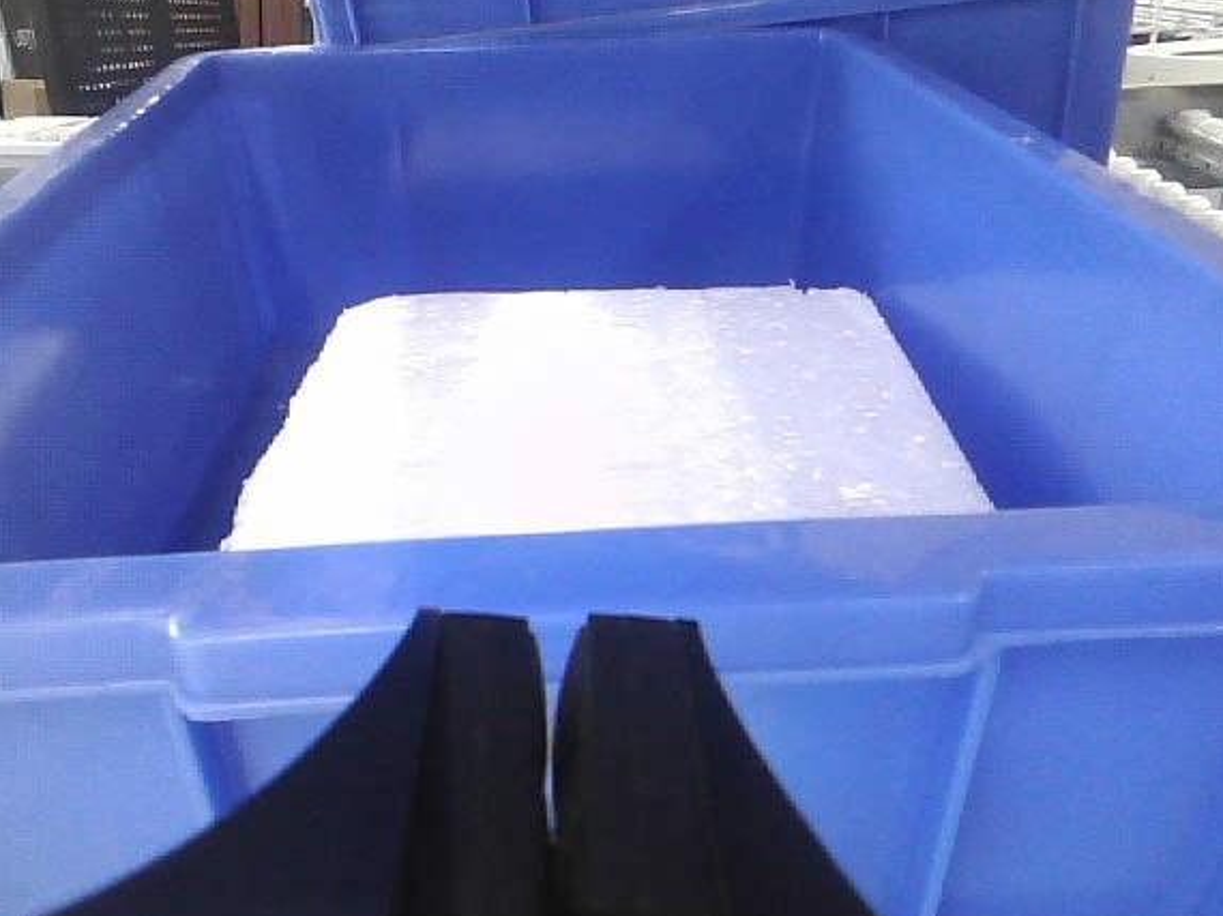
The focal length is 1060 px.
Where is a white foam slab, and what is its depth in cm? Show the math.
Position in the image: (612, 406)
Edges: (284, 425), (925, 392)
Size in the image = √((925 - 284)² + (425 - 392)²) = 642 px
Real size ≈ 24.5 cm
Depth = focal length × real size / size in the image = 1060 × 24.5 / 642 = 40.5 cm
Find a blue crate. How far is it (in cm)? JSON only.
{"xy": [569, 610], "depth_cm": 16.4}
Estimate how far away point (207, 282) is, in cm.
51.2
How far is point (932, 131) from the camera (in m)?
0.423
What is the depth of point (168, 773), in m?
0.187
